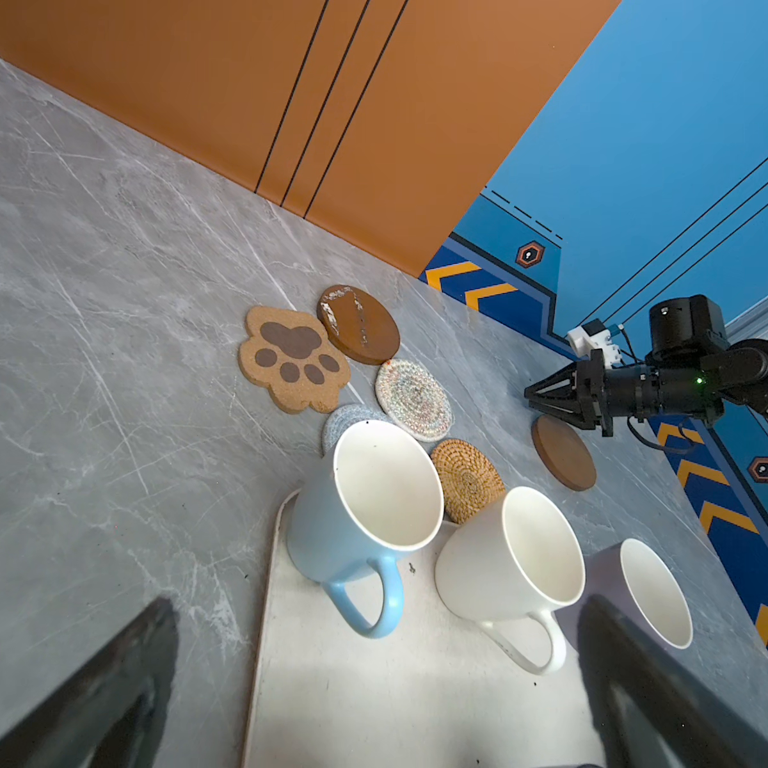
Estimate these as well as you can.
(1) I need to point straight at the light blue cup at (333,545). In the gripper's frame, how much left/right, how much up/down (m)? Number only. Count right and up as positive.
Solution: -0.026, -0.119
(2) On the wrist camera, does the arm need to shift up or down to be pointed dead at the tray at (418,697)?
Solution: down
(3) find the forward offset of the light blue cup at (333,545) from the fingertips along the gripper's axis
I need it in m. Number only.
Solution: 0.134
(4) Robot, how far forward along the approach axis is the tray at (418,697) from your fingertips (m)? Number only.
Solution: 0.121
